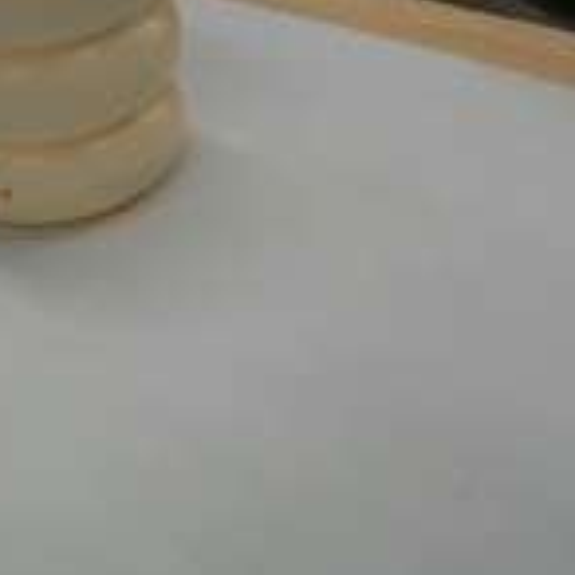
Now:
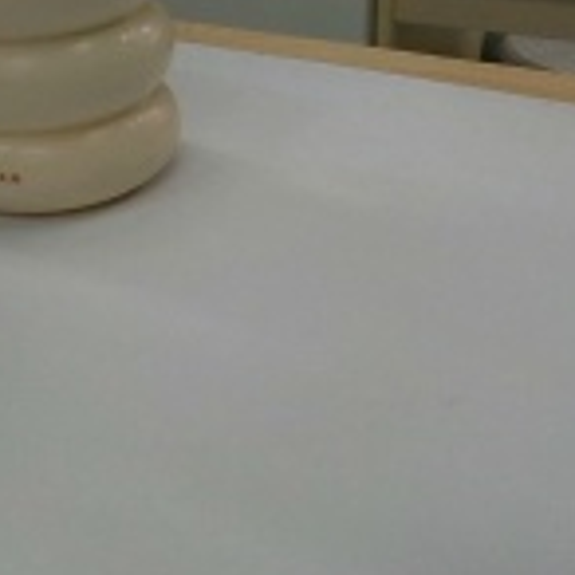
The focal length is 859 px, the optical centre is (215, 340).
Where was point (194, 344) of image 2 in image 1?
[197, 403]
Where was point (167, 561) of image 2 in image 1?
out of view
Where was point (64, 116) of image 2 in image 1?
[61, 128]
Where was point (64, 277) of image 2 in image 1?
[61, 307]
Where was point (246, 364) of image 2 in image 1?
[250, 431]
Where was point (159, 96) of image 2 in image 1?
[164, 94]
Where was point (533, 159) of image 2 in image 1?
[560, 169]
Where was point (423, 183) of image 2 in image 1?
[442, 196]
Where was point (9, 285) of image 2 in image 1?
[3, 316]
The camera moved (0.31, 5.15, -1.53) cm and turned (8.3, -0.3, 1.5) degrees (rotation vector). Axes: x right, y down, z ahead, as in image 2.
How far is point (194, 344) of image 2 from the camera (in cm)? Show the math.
Match in image 1: (197, 403)
Lens distortion: small
With the camera's turn undone = (197, 403) rotated by (-8.3, 0.3, -1.5) degrees = (205, 531)
Disparity in y = 531 - 344 = 187 px
Pixels from centre = 531 - 340 = 191 px
Depth = (focal length × move down - pixels from centre × move ahead) / disparity = (859 × 5.15 - 191 × (-1.53)) / 187 = (4423.85 - (-292.23)) / 187 = 4716.08 / 187 = 25.2 cm
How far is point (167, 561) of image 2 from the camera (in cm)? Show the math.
Match in image 1: out of view, so can't triangulate
Estimated depth ≈ 18.9 cm
